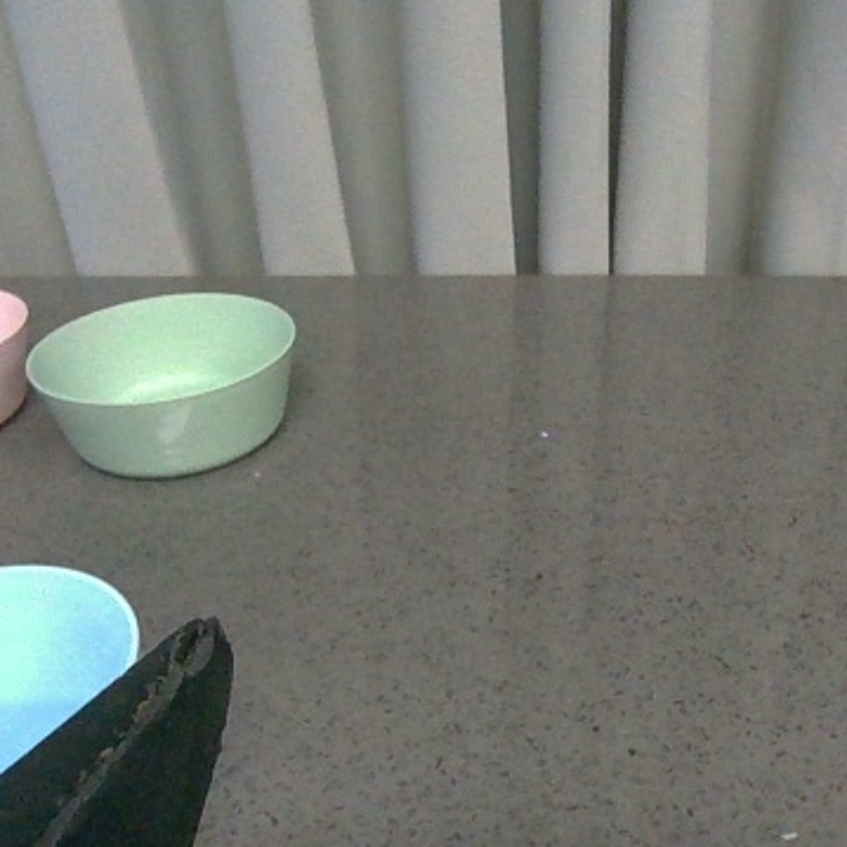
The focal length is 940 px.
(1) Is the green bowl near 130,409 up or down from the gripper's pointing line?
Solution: down
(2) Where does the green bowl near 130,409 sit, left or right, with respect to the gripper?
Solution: left
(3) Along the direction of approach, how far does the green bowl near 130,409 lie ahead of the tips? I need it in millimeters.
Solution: 257 mm
